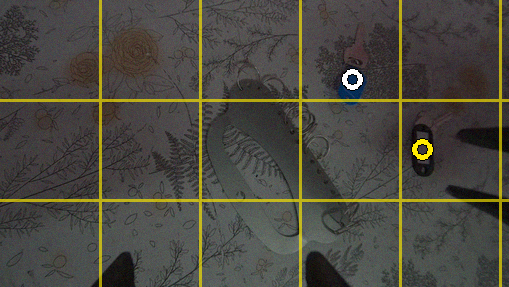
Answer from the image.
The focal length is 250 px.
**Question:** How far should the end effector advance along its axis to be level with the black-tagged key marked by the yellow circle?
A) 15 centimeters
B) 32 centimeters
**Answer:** A) 15 centimeters

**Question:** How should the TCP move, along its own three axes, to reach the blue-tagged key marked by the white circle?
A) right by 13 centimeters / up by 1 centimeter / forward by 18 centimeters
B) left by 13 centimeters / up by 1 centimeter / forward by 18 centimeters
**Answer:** A) right by 13 centimeters / up by 1 centimeter / forward by 18 centimeters

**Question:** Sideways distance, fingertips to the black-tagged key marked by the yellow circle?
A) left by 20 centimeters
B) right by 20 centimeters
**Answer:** B) right by 20 centimeters

